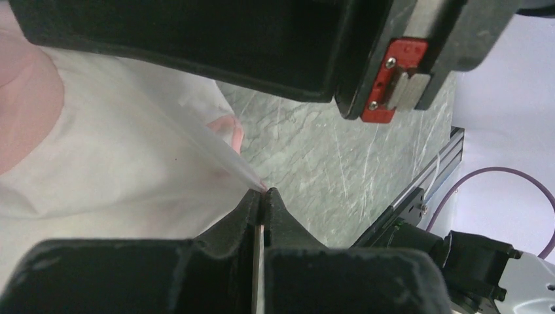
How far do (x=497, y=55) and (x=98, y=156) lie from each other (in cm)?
56.0

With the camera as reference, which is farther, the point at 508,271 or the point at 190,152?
the point at 508,271

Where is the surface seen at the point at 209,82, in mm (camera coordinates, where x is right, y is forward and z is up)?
(-41, 173, 47)

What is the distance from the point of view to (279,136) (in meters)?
0.23

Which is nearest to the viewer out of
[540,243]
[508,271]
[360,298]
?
[360,298]

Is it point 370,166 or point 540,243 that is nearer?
point 370,166

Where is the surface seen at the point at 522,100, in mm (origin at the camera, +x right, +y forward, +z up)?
(394, 447, 93)

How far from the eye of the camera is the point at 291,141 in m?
0.23

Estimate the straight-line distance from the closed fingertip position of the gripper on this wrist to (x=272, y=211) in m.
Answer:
0.04

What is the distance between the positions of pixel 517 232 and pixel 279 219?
2.175 feet

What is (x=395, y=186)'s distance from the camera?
39.8 centimetres

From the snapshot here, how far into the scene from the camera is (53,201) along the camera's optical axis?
13.0cm

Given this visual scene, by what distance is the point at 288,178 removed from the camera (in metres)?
0.24

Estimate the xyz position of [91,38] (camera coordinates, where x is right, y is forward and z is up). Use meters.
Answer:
(-0.046, 0.069, 0.030)

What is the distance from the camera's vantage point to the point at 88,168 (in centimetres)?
13.7

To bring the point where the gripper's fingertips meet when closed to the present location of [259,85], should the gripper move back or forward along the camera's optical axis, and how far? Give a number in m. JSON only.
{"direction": "back", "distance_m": 0.079}

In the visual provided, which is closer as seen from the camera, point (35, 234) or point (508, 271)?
point (35, 234)

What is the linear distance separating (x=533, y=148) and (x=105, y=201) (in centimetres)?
61.0

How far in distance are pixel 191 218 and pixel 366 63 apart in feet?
0.51

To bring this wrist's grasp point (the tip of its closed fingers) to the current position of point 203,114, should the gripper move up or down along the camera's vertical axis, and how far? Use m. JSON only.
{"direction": "up", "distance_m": 0.044}

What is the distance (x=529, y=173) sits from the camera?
1.600ft

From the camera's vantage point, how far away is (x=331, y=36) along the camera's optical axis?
0.200 feet

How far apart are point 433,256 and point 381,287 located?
38.1 centimetres

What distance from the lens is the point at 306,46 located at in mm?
63

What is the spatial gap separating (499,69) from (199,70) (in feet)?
1.80

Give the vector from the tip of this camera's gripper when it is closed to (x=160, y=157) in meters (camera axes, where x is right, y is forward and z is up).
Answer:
(-0.059, 0.009, 0.018)

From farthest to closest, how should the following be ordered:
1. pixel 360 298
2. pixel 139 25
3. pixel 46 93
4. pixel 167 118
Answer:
1. pixel 167 118
2. pixel 46 93
3. pixel 139 25
4. pixel 360 298
